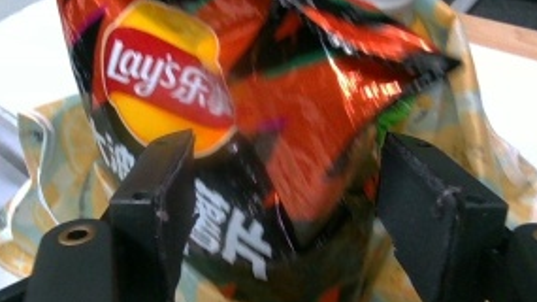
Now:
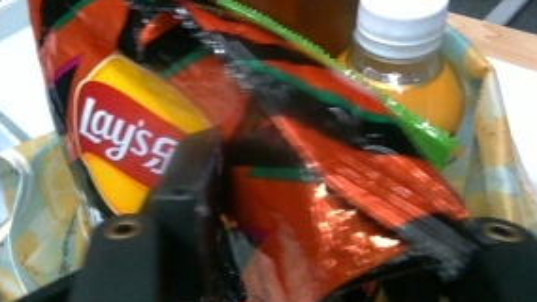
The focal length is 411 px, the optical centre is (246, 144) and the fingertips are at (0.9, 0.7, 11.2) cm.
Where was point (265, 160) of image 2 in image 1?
[282, 58]
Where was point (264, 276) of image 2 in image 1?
[287, 158]
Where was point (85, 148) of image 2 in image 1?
[113, 89]
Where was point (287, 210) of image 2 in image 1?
[307, 89]
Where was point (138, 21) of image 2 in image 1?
out of view
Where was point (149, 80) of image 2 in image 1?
[175, 17]
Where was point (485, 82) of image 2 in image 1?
[451, 28]
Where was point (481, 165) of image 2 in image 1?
[451, 96]
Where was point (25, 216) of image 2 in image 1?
[49, 168]
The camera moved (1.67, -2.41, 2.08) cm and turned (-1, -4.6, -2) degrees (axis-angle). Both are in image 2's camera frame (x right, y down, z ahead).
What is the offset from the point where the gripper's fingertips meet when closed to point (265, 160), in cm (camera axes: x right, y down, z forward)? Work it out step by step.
Match in image 1: (282, 58)
Lens distortion: small
Without the rotation = (282, 58) rotated by (1, 4.6, 2) degrees = (319, 51)
Shift in y = 51 − 160 = -109 px
Pixels from centre = 51 − 144 = -93 px
Depth = (focal length × move down − pixels from centre × move ahead) / shift = (411 × (-2.41) − (-93) × 2.08) / (-109) = (-990.51 − (-193.44)) / (-109) = -797.07 / (-109) = 7.3 cm
Right of the camera = (x − centre x) × depth / focal length = (265 − 246) × 7.3 / 411 = 0.3 cm
Down from the camera = (y − centre y) × depth / focal length = (160 − 144) × 7.3 / 411 = 0.3 cm
Offset = (right, down, depth) − fingertips = (0.3, 0.3, 7.3) − (0.9, 0.7, 11.2) = (-0.6, -0.4, -3.9) cm
Would the fingertips close on that exact spot? maybe
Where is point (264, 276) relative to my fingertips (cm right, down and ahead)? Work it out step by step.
Match in image 1: (287, 158)
Lens distortion: small
Without the rotation = (287, 158) rotated by (1, 4.6, 2) degrees = (320, 153)
Shift in y = 153 − 276 = -123 px
Pixels from centre = 153 − 144 = 9 px
Depth = (focal length × move down − pixels from centre × move ahead) / shift = (411 × (-2.41) − 9 × 2.08) / (-123) = (-990.51 − 18.72) / (-123) = -1009.23 / (-123) = 8.2 cm
Right of the camera = (x − centre x) × depth / focal length = (264 − 246) × 8.2 / 411 = 0.4 cm
Down from the camera = (y − centre y) × depth / focal length = (276 − 144) × 8.2 / 411 = 2.6 cm
Offset = (right, down, depth) − fingertips = (0.4, 2.6, 8.2) − (0.9, 0.7, 11.2) = (-0.5, 1.9, -3.0) cm
Would the fingertips close on that exact spot? maybe
